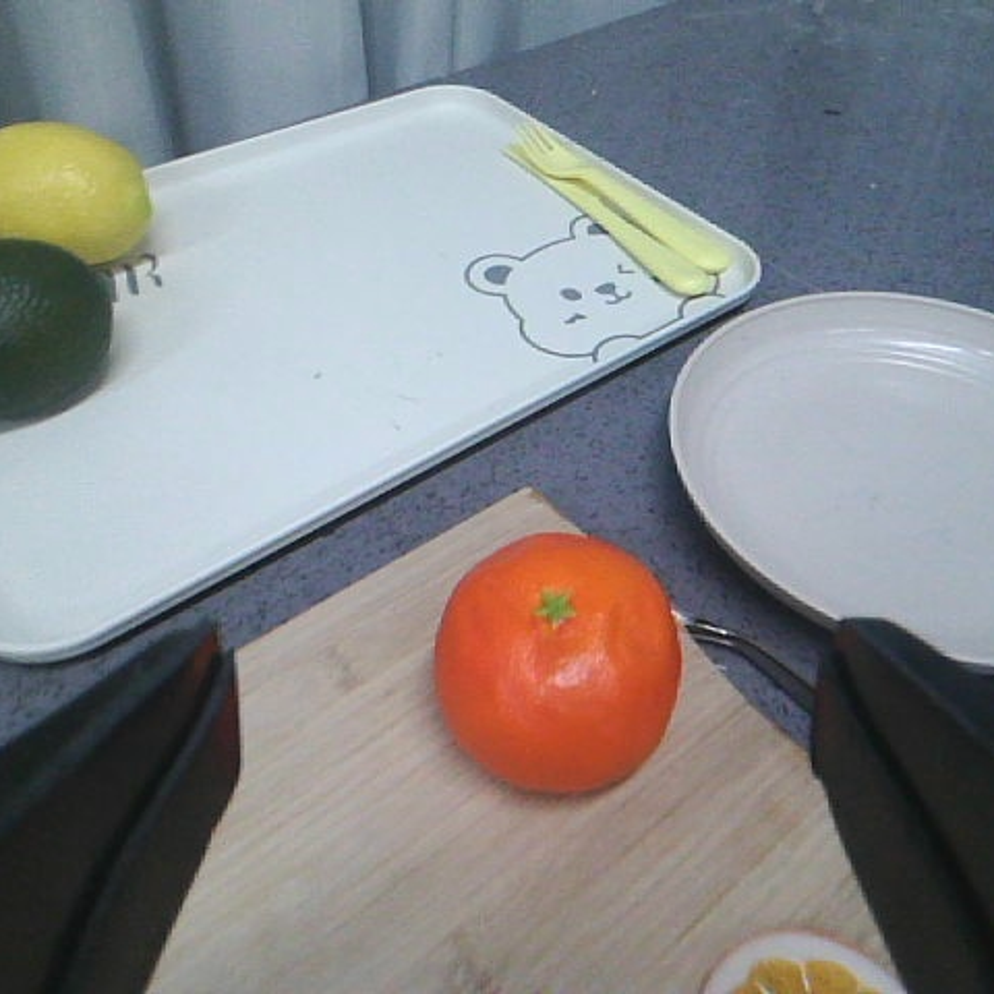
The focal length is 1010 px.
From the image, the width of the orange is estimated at 0.07 m.
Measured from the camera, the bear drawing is 0.49 m away.
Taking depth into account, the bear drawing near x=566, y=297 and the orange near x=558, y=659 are 0.26 m apart.
